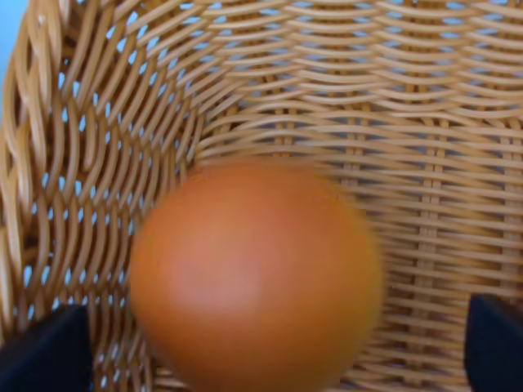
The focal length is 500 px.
- What do the fingertips have to move, sideways, up/down and forward/back, to reach the red-yellow fruit at pixel column 254, row 273?
- Move the gripper 0.4 centimetres to the left, 0.9 centimetres up and 0.7 centimetres forward.
